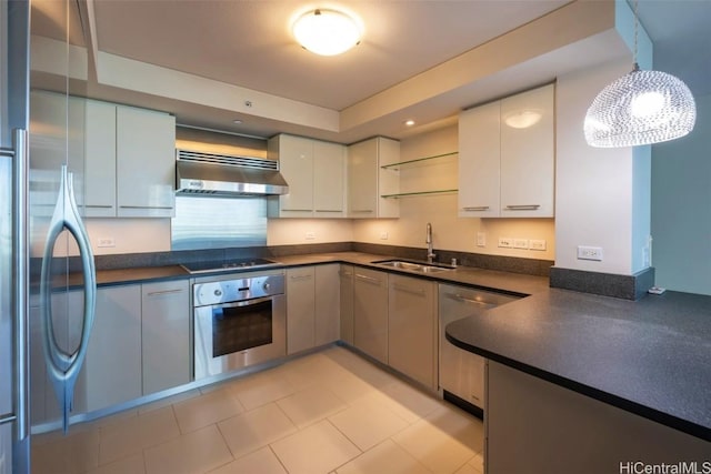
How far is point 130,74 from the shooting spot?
2.02 meters

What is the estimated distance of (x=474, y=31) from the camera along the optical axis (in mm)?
1739

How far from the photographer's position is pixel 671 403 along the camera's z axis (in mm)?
718

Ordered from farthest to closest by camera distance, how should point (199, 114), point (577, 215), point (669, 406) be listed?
point (199, 114), point (577, 215), point (669, 406)

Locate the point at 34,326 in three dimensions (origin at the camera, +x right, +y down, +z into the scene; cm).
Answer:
(-74, 21, 72)

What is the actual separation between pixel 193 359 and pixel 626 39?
3.24m

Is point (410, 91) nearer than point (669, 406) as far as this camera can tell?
No

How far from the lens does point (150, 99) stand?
2.20 meters

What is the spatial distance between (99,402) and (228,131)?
2361 millimetres

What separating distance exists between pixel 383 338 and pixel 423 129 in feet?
6.50

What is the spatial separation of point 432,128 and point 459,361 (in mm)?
2078

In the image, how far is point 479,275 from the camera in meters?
2.26

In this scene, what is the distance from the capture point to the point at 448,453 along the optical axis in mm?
1748

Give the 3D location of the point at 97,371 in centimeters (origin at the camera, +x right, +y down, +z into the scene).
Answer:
(-165, 86, 200)

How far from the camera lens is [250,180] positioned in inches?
108

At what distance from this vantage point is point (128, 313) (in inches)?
82.3

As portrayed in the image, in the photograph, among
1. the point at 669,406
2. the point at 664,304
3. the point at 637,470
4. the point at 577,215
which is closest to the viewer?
the point at 669,406

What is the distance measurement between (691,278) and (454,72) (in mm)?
2685

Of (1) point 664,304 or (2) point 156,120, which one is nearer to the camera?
(1) point 664,304

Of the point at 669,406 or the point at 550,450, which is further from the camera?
the point at 550,450

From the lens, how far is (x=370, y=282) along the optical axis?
2.79 metres

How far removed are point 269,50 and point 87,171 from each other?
4.93 ft

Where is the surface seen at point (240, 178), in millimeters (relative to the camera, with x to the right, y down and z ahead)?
(-997, -510, 2705)
